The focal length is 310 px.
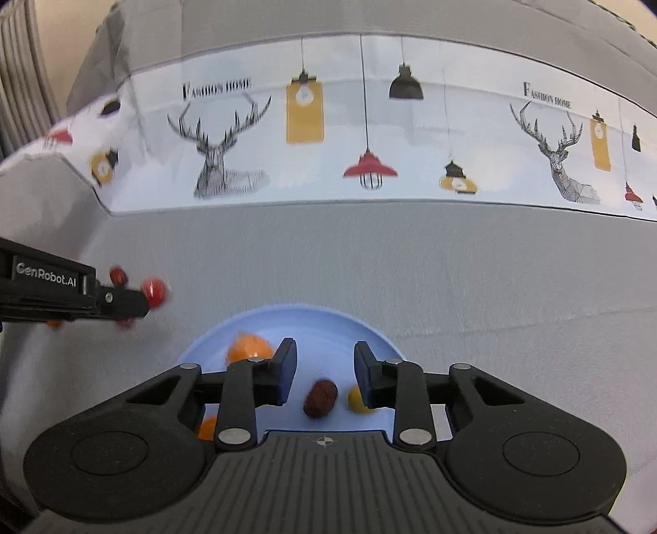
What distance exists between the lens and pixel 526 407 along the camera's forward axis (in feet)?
0.193

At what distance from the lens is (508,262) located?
313mm

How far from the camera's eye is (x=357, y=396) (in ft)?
0.698

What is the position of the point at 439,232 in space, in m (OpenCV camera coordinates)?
(0.138, -0.052, 0.354)

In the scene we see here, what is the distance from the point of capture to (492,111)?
41.6 cm

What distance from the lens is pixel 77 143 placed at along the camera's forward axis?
0.341 meters

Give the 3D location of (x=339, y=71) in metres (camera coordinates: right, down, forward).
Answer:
(0.022, -0.329, 0.417)

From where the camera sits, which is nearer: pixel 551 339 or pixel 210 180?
pixel 551 339

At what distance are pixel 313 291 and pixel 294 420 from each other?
0.131m

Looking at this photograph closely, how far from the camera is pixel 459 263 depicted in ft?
1.039

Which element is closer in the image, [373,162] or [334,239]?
[334,239]

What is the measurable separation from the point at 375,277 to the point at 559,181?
423 mm

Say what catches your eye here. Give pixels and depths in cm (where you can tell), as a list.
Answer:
- dark red fruit (320,398): 20.7 cm
- blue plate (311,323): 25.6 cm
- orange fruit (247,346): 22.0 cm
- yellow fruit (355,400)

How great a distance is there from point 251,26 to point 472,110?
0.401 m

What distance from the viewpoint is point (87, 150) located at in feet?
1.147

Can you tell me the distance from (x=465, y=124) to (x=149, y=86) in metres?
0.564

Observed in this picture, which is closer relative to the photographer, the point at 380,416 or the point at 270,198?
the point at 380,416

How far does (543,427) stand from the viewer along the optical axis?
1.97 inches
